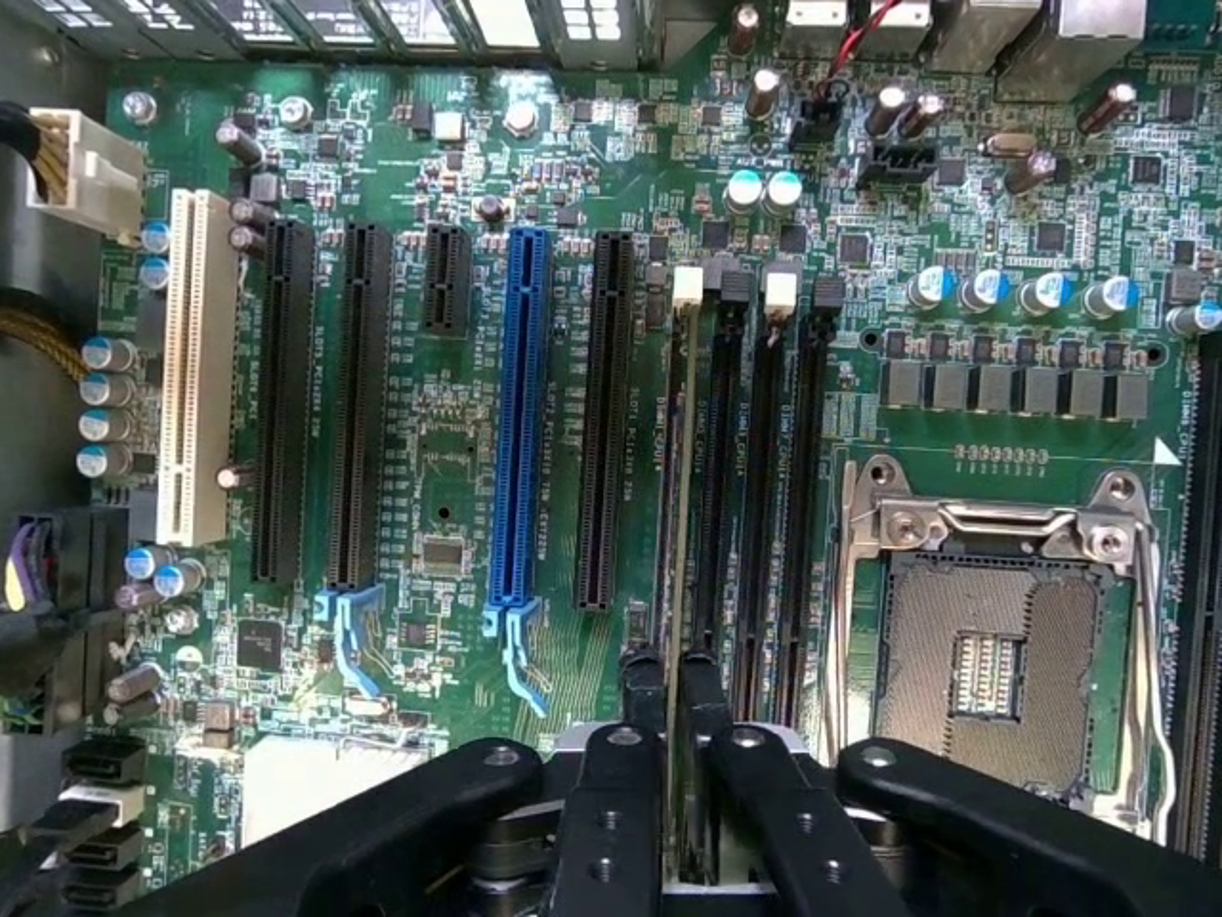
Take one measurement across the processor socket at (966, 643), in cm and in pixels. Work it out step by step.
True size ~ 7.6 cm
Edge pixels: (829, 633), (1158, 657)
Size in pixels = sqrt((1158 - 829)**2 + (657 - 633)**2) = 330 px
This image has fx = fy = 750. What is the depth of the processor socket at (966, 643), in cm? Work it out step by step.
Distance from the camera = focal length * true size / size in pixels = 750 * 7.6 / 330 = 17.3 cm
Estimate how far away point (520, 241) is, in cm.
17.8
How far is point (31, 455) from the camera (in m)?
0.184
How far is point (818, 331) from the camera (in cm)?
17.0
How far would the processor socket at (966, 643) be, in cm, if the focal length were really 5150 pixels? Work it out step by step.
Distance from the camera = focal length * true size / size in pixels = 5150 * 7.6 / 330 = 118.6 cm
